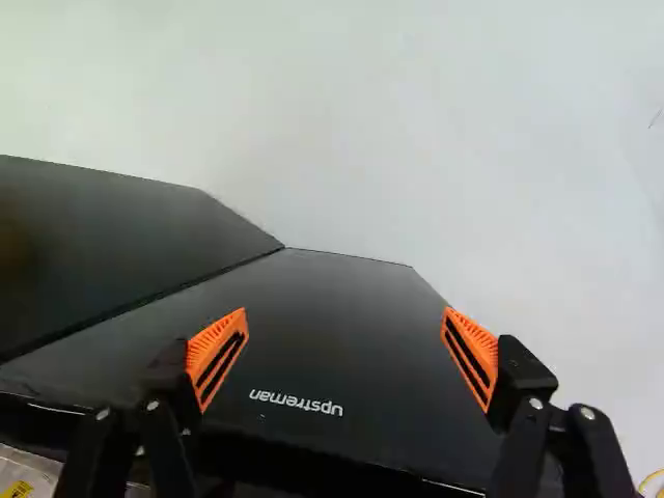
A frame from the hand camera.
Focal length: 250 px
| range to the spot at column 552, row 137 | 80.3cm |
| the spot at column 150, row 176 camera depth | 93.4cm |
| depth order the spot at column 526, row 111 vs the black panel at column 322, row 337 - farther | the spot at column 526, row 111 |
| the spot at column 612, row 341 z distance from camera | 87.6cm |
| the black panel at column 322, row 337–the spot at column 552, row 137 distance | 101.4cm |
| more distant: the spot at column 561, row 217 or the spot at column 213, row 409 | the spot at column 561, row 217 |
| viewer distance to the spot at column 260, row 199 | 90.9cm |
